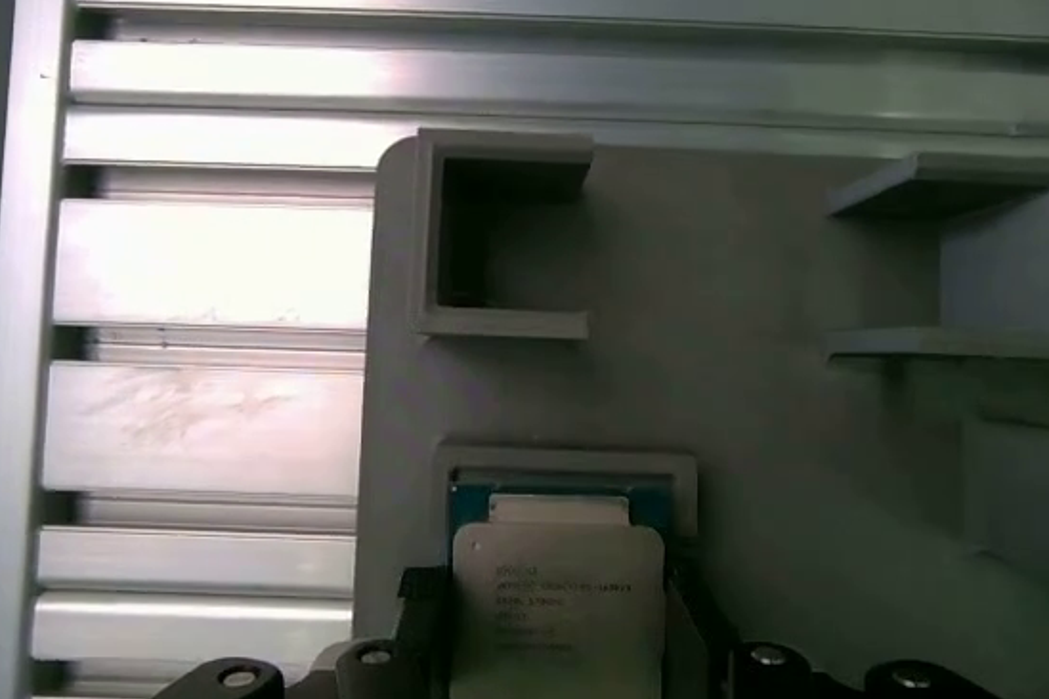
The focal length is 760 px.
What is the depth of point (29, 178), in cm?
18.6
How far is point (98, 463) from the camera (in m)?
0.182
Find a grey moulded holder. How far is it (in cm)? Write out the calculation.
Pixel: (1007, 214)
Edges: (956, 355), (958, 155)
Apparent size = sqrt((958 - 956)**2 + (355 - 155)**2) = 200 px
Actual size ~ 3.8 cm
Distance from the camera = focal length * actual size / apparent size = 760 * 3.8 / 200 = 14.4 cm
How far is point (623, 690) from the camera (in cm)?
14.8
